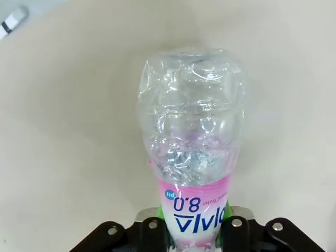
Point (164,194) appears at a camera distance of 4.0 in.
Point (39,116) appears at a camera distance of 6.2 in.
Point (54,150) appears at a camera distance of 6.6 in.
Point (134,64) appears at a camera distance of 5.7 in.
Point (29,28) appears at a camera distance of 5.3 in.
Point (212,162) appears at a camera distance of 3.7 in.
